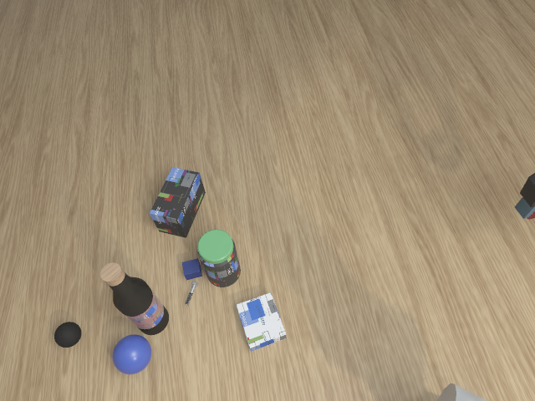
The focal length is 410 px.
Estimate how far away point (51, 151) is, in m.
1.044
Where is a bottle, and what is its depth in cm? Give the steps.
Position in the image: (135, 300)
Edge pixels: (120, 311), (146, 285)
Size in pixels = sqrt((146 - 120)^2 + (311 - 285)^2) = 37 px
Real size: about 5.7 cm
Depth = focal length * real size / size in pixels = 410 * 5.7 / 37 = 63.2 cm
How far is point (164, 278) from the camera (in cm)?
84.5
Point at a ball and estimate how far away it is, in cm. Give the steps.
Position in the image: (132, 354)
Edge pixels: (115, 346), (148, 362)
Size in pixels = sqrt((148 - 115)^2 + (362 - 346)^2) = 37 px
Real size: about 6.3 cm
Depth = focal length * real size / size in pixels = 410 * 6.3 / 37 = 69.8 cm
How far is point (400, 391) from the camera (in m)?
0.714
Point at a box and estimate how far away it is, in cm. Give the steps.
Position in the image: (178, 202)
Edge pixels: (164, 232), (191, 171)
Size in pixels = sqrt((191 - 164)^2 + (232 - 171)^2) = 67 px
Real size: about 14.4 cm
Depth = focal length * real size / size in pixels = 410 * 14.4 / 67 = 88.1 cm
